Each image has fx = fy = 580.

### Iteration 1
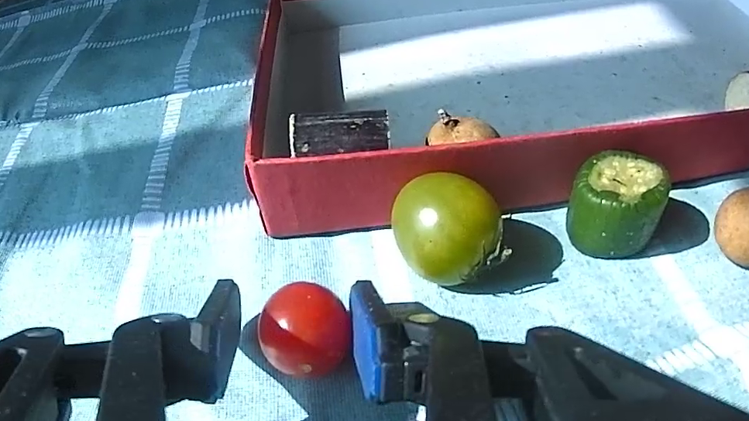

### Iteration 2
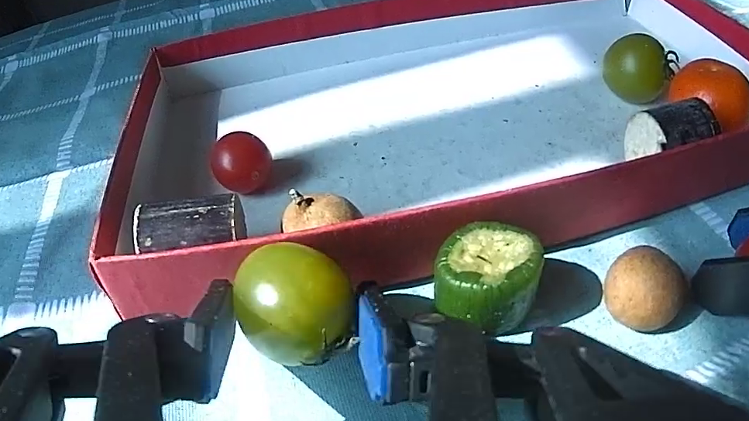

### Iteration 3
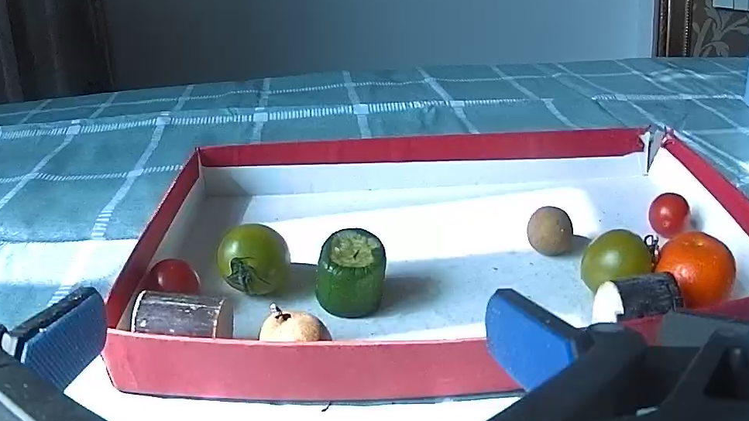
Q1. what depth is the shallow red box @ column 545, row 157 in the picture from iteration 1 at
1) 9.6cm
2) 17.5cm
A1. 2

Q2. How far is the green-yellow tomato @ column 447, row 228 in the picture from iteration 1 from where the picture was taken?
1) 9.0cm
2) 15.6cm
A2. 2

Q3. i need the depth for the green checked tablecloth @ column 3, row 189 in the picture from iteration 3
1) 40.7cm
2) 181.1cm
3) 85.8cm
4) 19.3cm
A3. 1

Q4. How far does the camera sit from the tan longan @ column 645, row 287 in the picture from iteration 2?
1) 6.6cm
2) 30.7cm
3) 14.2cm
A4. 3

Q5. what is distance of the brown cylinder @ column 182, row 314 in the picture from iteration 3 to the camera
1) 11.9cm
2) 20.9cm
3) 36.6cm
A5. 2

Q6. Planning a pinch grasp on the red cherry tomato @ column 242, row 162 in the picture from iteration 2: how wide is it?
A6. 2.6cm

